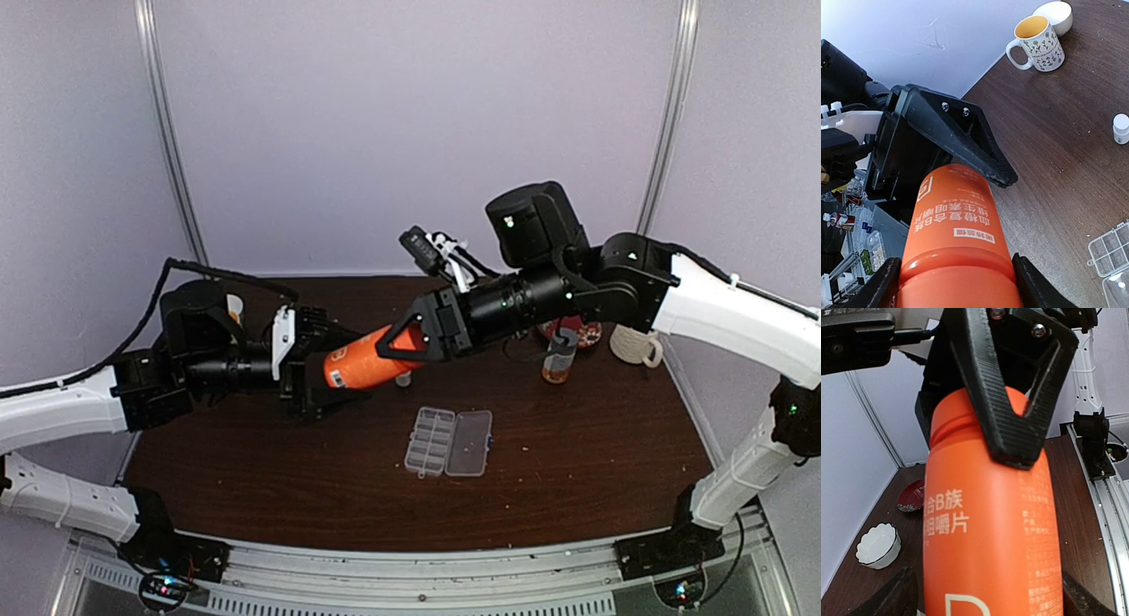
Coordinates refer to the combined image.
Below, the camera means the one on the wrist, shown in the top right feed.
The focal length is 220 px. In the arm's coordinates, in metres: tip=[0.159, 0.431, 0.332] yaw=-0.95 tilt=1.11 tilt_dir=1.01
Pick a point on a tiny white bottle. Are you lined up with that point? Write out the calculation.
Tiny white bottle: pixel (1121, 127)
Where the gripper would land, going straight down: (1071, 260)
Offset right in the picture: about 0.143 m
Offset up in the picture: about 0.177 m
Picture right, in the arm's axes = (cos(yaw), sin(yaw)) = (cos(-0.95), sin(-0.95)) = (0.582, -0.813)
Picture up, in the arm's axes = (-sin(yaw), cos(yaw)) = (0.813, 0.582)
Move = offset right * picture right + offset up * picture up = 0.143 * (0.582, -0.813) + 0.177 * (0.813, 0.582) = (0.227, -0.013) m
Target = tip + move = (0.159, 0.431) + (0.227, -0.013) = (0.386, 0.418) m
Distance to move = sqrt(0.227^2 + (-0.013)^2) = 0.227 m
Lined up (within 0.02 m)? 0.227 >= 0.02, so no
